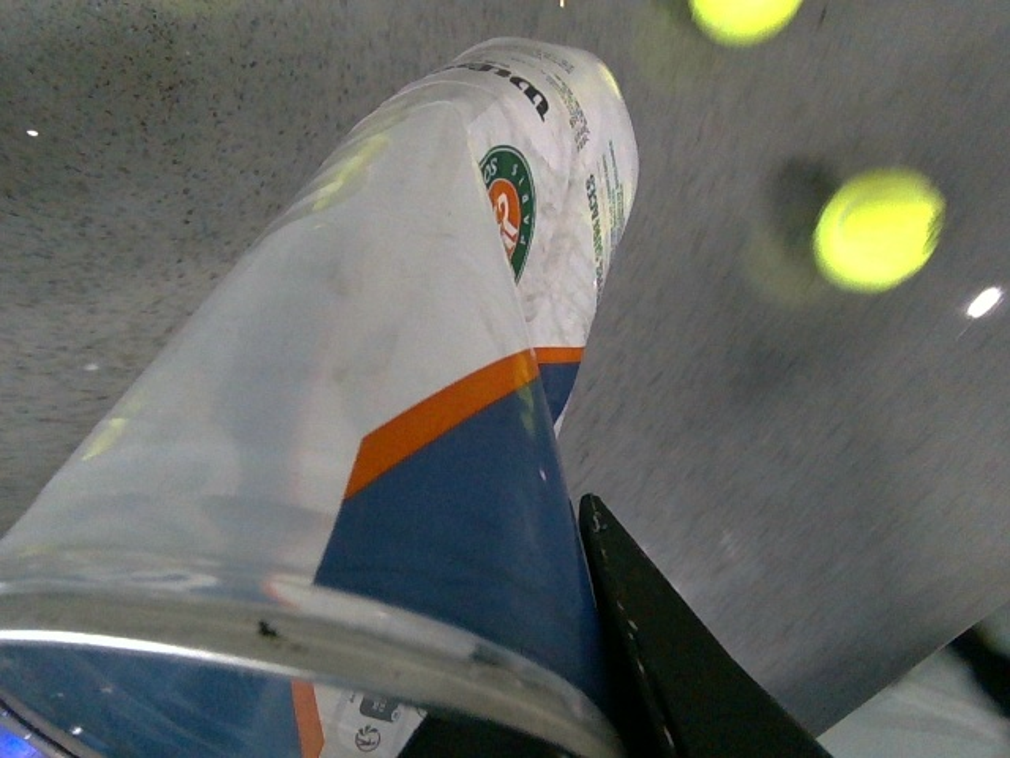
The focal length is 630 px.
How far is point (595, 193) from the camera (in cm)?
16.4
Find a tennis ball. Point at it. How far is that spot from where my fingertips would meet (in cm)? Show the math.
Where the fingertips would meet: at (559, 521), depth ≈ 10.2 cm
Tennis ball: at (878, 228), depth ≈ 36.2 cm
Forward = object depth - fingertip depth = 36.2 - 10.2 = 26.0 cm
Right of the fingertips ≈ 20.8 cm
Down from the fingertips ≈ -11.4 cm
Distance = √(forward² + right² + down²) = √(26.0² + 20.8² + (-11.4)²) = 35.2 cm
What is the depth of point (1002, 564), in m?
0.465
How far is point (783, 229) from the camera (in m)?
0.403
